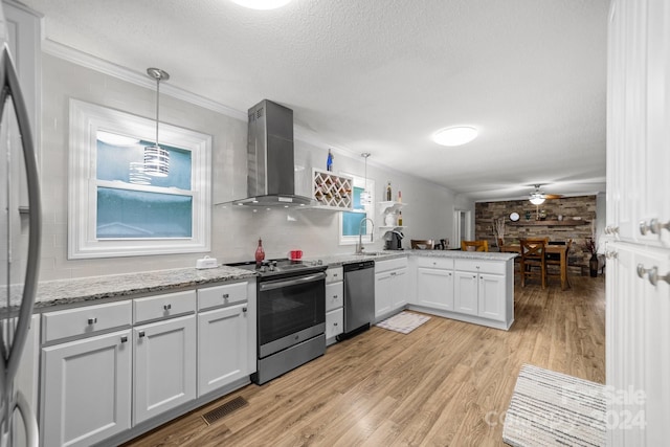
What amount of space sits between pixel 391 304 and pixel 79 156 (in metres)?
3.46

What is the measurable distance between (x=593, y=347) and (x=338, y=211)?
123 inches

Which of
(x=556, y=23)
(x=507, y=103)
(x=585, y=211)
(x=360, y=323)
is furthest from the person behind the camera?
(x=585, y=211)

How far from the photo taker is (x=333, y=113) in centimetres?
288

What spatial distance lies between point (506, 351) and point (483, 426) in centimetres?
134

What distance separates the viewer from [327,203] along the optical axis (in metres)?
3.57

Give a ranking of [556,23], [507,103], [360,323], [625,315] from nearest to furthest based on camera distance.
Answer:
[625,315] < [556,23] < [507,103] < [360,323]

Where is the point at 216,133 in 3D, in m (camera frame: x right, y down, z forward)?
(-1.11, -0.84, 2.67)

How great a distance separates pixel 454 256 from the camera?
3811 millimetres

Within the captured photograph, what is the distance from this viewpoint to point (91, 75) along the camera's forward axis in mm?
1995

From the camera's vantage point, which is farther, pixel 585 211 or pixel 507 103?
pixel 585 211

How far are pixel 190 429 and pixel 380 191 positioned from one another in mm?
4041

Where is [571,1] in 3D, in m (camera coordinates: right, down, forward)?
(1.20, -1.13, 1.46)

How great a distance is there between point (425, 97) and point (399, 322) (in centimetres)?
264

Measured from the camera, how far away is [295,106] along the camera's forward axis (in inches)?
107

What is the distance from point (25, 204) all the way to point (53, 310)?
916 millimetres

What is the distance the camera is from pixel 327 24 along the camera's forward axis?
5.39ft

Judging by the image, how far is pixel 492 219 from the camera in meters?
9.45

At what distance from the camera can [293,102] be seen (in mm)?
2633

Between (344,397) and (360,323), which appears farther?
(360,323)

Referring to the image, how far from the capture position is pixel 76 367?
57.0 inches

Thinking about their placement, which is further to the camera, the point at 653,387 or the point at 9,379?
the point at 653,387

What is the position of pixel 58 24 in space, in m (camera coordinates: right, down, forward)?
(-1.60, -1.15, 1.66)
